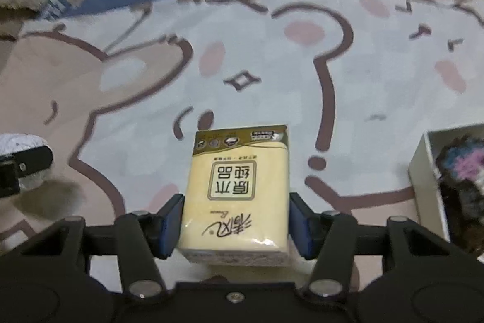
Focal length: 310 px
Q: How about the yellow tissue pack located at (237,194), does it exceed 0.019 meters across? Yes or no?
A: Yes.
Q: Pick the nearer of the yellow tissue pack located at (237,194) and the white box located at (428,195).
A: yellow tissue pack
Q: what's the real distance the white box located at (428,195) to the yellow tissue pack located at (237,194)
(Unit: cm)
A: 13.9
